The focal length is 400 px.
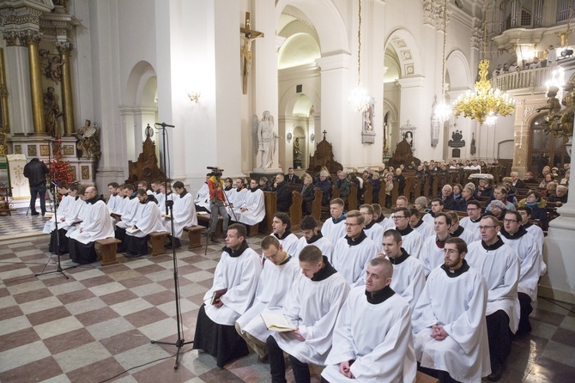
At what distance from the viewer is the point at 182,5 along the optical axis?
468 inches

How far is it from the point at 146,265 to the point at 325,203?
5778mm

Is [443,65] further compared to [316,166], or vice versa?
[443,65]

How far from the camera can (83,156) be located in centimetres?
1588

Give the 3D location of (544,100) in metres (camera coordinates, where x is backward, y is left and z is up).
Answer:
(-22.52, -14.42, 5.08)

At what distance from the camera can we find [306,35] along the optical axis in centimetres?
2189

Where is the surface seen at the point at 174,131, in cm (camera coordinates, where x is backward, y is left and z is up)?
(-1205, 339, 179)

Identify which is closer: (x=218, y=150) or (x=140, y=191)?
(x=140, y=191)

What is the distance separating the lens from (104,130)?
15.9 meters

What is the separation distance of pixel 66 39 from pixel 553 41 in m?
26.6

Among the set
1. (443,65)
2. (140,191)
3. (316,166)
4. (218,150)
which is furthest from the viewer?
(443,65)

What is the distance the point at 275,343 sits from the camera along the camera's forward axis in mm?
3492

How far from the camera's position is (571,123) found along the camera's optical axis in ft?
19.4

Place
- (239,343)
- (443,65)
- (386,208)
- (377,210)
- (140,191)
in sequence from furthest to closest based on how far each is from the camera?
(443,65) → (386,208) → (140,191) → (377,210) → (239,343)

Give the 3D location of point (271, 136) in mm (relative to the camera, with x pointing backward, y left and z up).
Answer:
(-12523, 495, 1701)

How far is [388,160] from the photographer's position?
2383 centimetres

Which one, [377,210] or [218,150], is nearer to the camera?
[377,210]

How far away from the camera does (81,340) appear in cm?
453

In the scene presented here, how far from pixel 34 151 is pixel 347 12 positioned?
43.0ft

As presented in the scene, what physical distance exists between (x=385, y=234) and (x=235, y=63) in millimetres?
9170

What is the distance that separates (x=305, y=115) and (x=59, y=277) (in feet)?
67.8

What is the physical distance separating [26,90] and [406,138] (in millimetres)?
17302

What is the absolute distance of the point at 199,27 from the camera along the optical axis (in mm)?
11672
